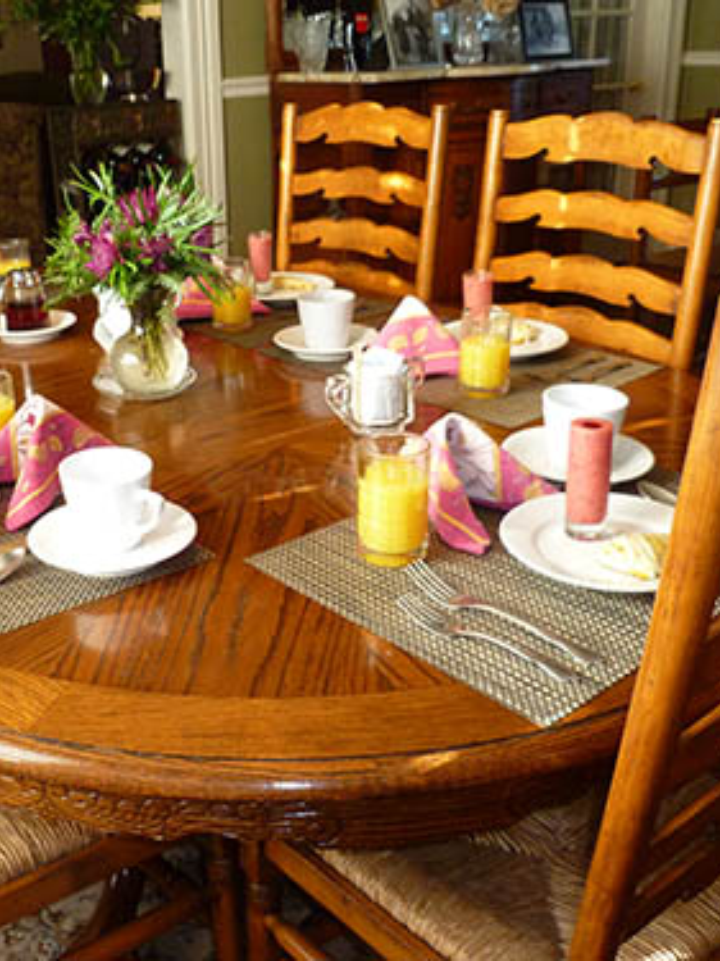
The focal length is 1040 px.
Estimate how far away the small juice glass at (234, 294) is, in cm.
175.9
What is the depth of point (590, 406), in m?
1.080
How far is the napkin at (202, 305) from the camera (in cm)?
177.1
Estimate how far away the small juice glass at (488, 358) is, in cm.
134.5
